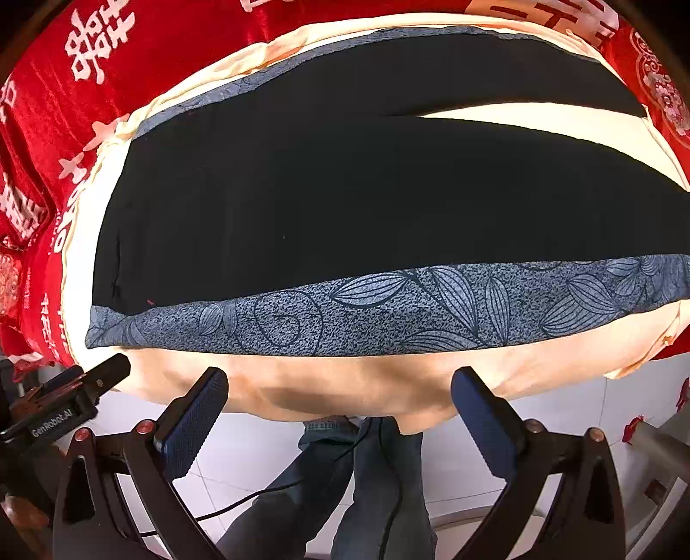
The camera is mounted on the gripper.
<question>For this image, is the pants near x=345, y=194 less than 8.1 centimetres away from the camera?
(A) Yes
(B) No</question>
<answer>(B)</answer>
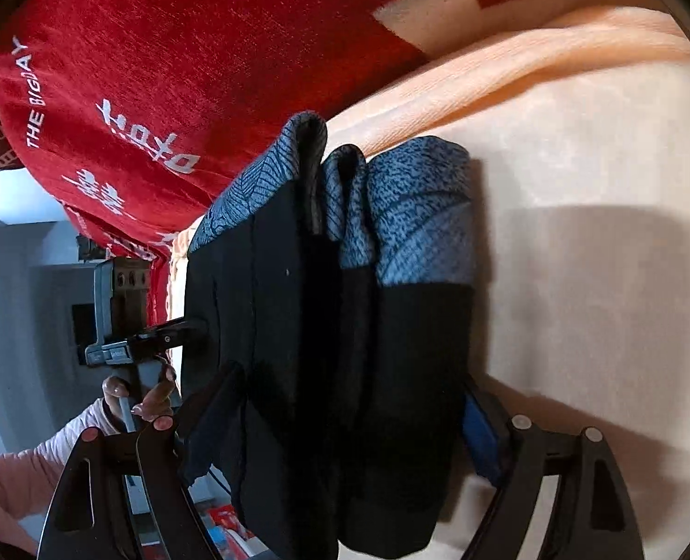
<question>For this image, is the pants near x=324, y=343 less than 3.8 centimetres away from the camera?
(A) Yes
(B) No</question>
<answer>(B)</answer>
